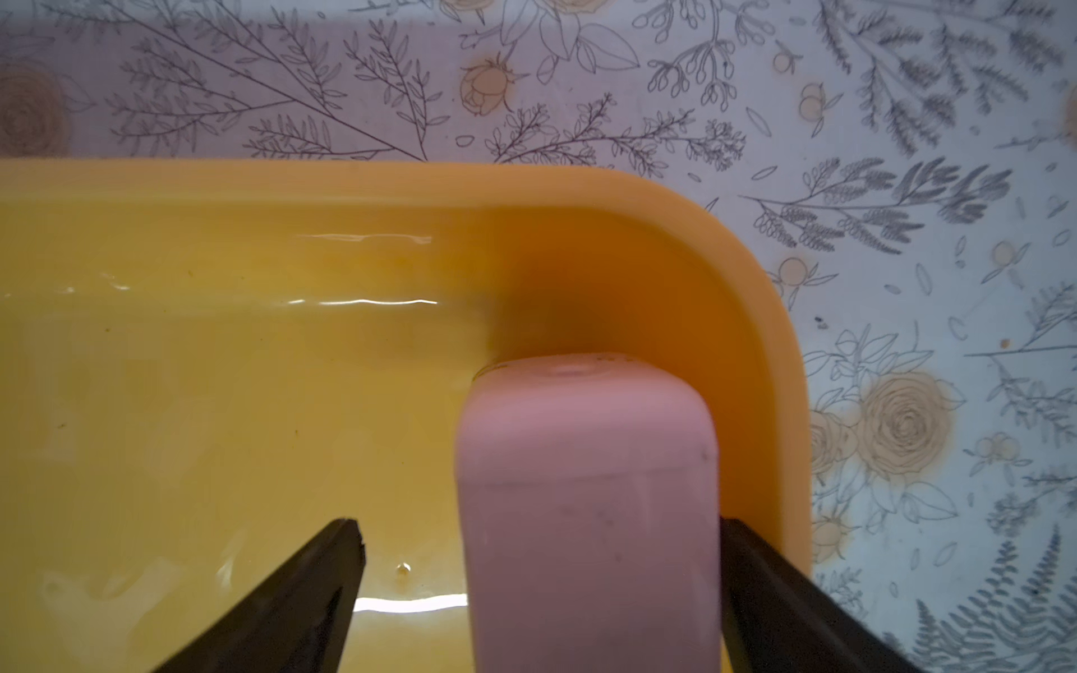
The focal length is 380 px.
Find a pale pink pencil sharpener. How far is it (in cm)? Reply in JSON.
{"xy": [589, 447], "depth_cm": 7.0}
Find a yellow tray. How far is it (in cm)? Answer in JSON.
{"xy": [252, 321], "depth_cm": 14.3}
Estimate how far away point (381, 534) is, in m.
0.151
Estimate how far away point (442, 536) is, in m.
0.151
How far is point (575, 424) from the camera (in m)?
0.071
